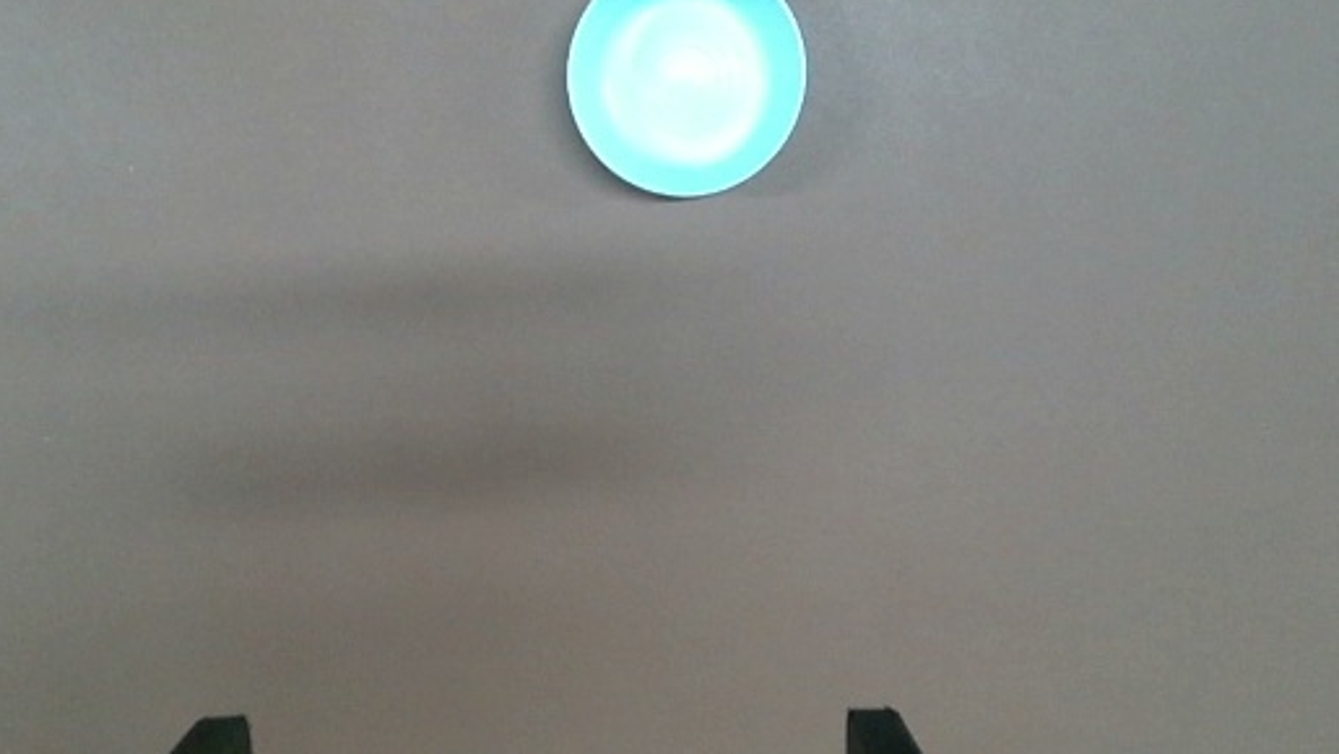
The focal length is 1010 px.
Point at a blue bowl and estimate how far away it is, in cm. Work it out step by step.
Location: (687, 74)
Endpoints: (565, 75), (807, 75)
Apparent span = 807 − 565 = 242 px
Physical span ≈ 12.6 cm
Depth = focal length × physical span / apparent span = 1010 × 12.6 / 242 = 52.6 cm
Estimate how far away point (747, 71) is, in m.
0.54
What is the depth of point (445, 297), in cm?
57.9
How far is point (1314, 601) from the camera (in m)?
0.59
